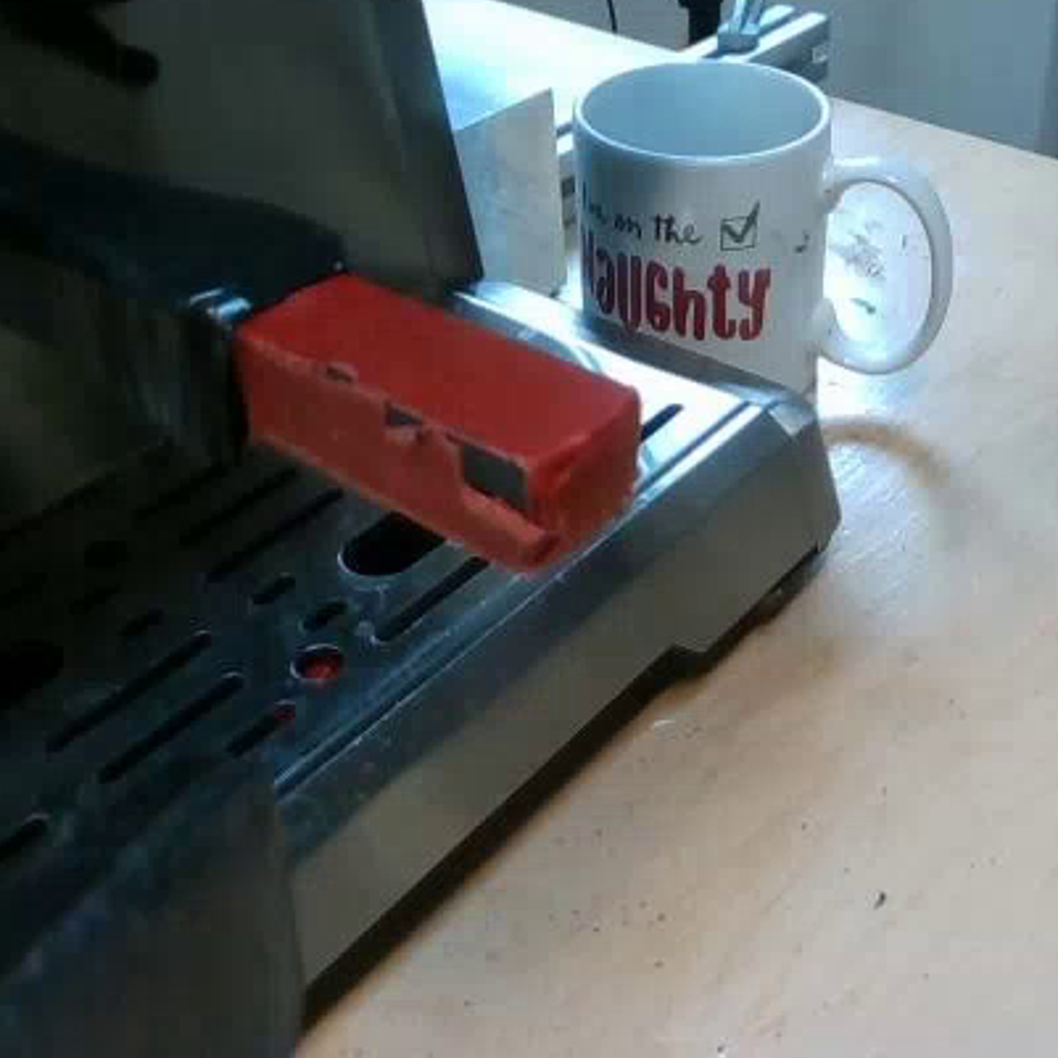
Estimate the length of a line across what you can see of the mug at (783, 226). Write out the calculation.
Actual span ~ 11.5 cm
Endpoints: (581, 226), (948, 226)
Apparent span = 948 - 581 = 367 px
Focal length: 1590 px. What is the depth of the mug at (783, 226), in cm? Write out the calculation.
Distance from the camera = focal length * actual span / apparent span = 1590 * 11.5 / 367 = 49.8 cm
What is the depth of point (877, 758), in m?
0.404
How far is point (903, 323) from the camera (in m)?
0.580
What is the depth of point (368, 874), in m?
0.324
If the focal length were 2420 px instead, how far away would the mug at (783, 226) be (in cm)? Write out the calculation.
Distance from the camera = focal length * actual span / apparent span = 2420 * 11.5 / 367 = 75.8 cm
